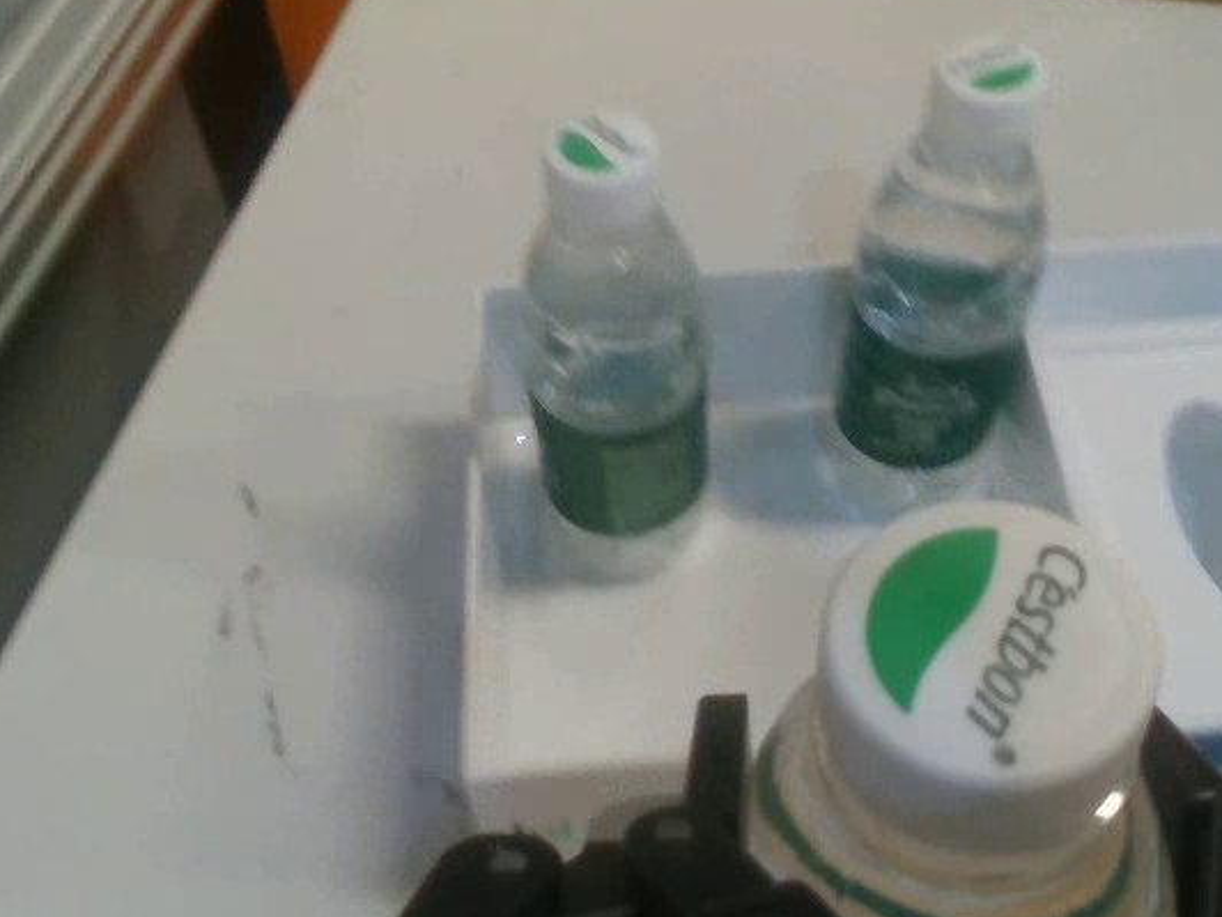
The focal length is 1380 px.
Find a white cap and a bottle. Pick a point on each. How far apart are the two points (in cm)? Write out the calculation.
White cap: at (991, 649), depth ~ 14.4 cm
Bottle: at (619, 371), depth ~ 41.9 cm
Offset across the image ~ 7.5 cm
Depth offset = 41.9 - 14.4 = 27.5 cm
Straight-line distance = sqrt(offset across the image**2 + depth offset**2) = sqrt(7.5**2 + 27.5**2) = 28.5 cm
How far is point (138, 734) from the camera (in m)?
0.484
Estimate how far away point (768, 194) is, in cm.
64.4
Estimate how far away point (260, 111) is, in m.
1.158
